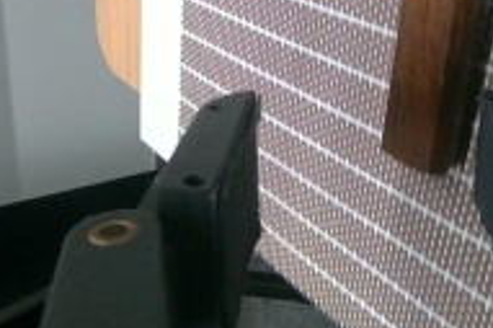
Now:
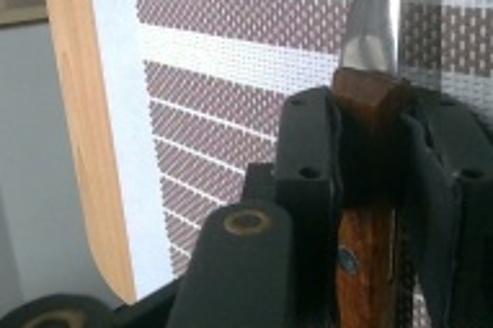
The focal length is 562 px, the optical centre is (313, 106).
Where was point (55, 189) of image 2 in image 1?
[62, 60]
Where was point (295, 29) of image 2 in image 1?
out of view
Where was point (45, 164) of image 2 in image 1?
[55, 32]
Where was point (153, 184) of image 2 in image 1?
out of view
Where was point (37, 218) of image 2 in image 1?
[41, 84]
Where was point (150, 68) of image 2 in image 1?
out of view
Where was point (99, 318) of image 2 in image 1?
on the gripper
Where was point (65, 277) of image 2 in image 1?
[61, 147]
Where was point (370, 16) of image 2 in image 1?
out of view
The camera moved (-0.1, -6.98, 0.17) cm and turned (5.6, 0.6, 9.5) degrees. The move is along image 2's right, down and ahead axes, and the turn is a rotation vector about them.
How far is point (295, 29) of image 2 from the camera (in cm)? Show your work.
In image 1: out of view, so can't triangulate
Depth ≈ 12.4 cm
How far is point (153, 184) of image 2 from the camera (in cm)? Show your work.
In image 1: out of view, so can't triangulate
Depth ≈ 18.9 cm
